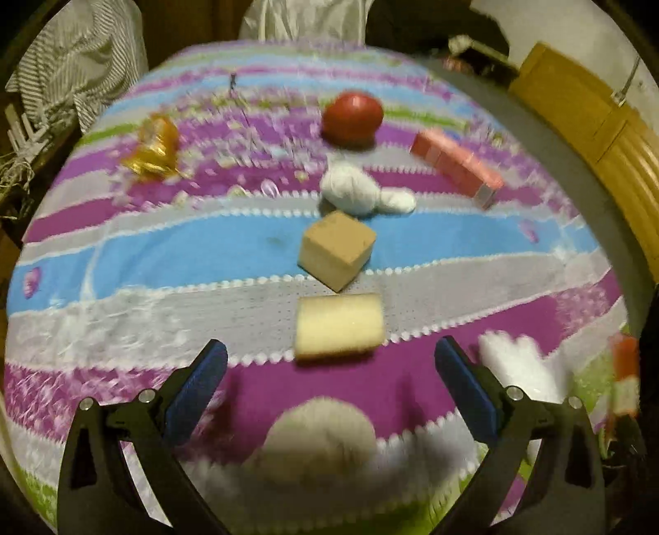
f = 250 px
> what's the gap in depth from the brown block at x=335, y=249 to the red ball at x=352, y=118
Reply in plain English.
The difference in camera distance, the red ball at x=352, y=118 minus the brown block at x=335, y=249, is 10.1 cm.
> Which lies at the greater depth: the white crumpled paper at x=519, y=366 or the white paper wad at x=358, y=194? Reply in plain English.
Given the white crumpled paper at x=519, y=366 and the white paper wad at x=358, y=194, the farther one from the lens is the white paper wad.
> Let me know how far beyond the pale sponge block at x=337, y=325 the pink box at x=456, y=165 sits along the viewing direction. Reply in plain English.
Subtracting the depth of the pale sponge block at x=337, y=325 from that of the pink box at x=456, y=165 gives 14.3 cm.
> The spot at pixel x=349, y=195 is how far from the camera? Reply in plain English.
The photo places the spot at pixel x=349, y=195 at a depth of 19.1 cm.
